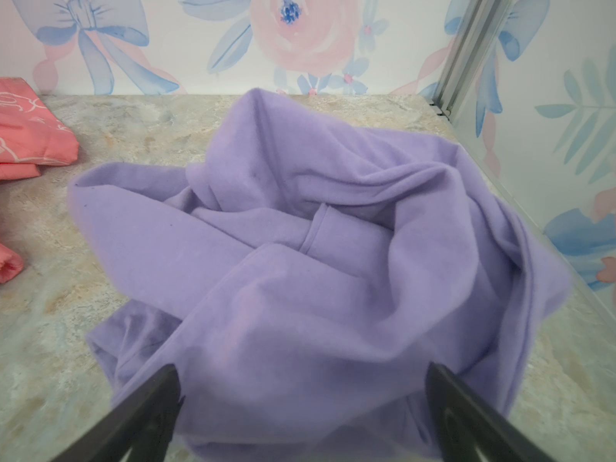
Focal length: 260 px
1. The surface at (546, 352) — depth? Reply in plain English.
The depth of the surface at (546, 352) is 17 cm.
2. The surface at (42, 234) — depth? Reply in plain English.
The depth of the surface at (42, 234) is 20 cm.
3. The surface at (403, 81) — depth? Reply in plain English.
The depth of the surface at (403, 81) is 42 cm.
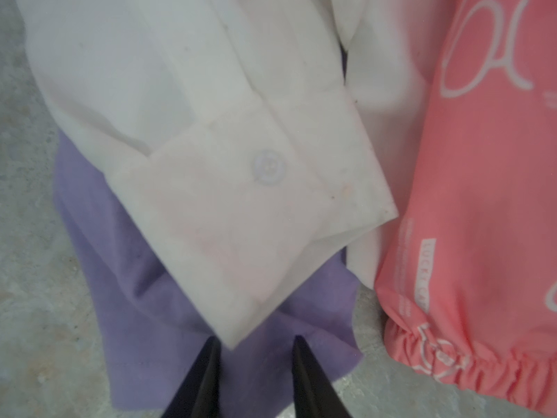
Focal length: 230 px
4. The surface at (351, 238) — depth? Reply in plain English.
The depth of the surface at (351, 238) is 10 cm.
5. The surface at (455, 332) — depth? Reply in plain English.
The depth of the surface at (455, 332) is 11 cm.
6. The surface at (68, 259) — depth? Reply in plain English.
The depth of the surface at (68, 259) is 12 cm.
